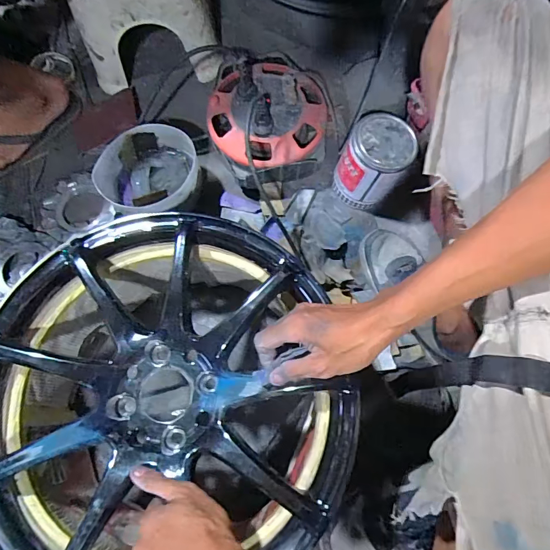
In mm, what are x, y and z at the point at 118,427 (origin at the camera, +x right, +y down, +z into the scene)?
(-176, 171, 452)

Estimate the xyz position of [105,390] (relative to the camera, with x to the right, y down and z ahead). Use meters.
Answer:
(-0.194, 0.132, 0.462)

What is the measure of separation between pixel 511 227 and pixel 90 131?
0.711m

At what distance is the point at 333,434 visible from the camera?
17.70 inches

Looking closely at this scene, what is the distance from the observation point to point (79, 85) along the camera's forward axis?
0.765 meters

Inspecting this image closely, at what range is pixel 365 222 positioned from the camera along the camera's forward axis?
0.723 m

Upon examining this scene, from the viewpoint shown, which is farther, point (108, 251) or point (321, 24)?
point (321, 24)

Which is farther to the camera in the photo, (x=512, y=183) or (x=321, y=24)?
(x=321, y=24)

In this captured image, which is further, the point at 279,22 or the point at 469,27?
the point at 279,22

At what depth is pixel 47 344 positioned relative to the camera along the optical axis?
0.526 meters

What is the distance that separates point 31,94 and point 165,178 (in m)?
0.265

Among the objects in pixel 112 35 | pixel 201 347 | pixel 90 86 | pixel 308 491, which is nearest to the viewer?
pixel 308 491

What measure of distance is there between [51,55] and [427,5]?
0.682 metres

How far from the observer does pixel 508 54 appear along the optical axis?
0.356 metres

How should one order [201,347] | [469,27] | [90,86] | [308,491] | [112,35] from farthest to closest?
1. [90,86]
2. [112,35]
3. [201,347]
4. [308,491]
5. [469,27]

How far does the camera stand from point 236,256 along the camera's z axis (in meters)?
0.525

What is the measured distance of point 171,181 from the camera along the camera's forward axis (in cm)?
69.3

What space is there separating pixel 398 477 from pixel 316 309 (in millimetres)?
340

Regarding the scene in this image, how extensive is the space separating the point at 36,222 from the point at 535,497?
2.507 feet

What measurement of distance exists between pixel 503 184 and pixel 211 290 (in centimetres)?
45.1

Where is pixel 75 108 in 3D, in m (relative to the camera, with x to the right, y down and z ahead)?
(-0.365, -0.306, 0.740)

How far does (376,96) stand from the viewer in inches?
27.05

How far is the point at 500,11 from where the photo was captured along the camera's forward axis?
1.158ft
